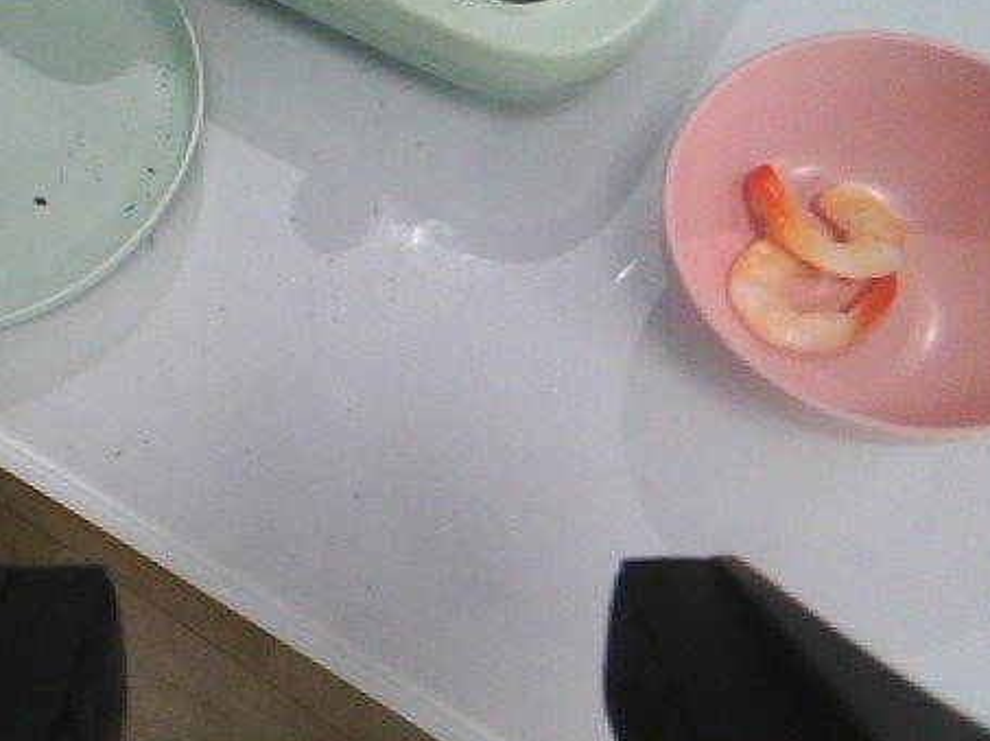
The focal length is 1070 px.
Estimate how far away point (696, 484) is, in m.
0.349
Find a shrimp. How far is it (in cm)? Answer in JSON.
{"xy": [868, 243], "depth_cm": 35.5}
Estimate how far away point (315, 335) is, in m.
0.373
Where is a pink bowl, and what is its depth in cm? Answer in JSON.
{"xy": [918, 119], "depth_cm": 35.3}
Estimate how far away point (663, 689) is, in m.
0.094
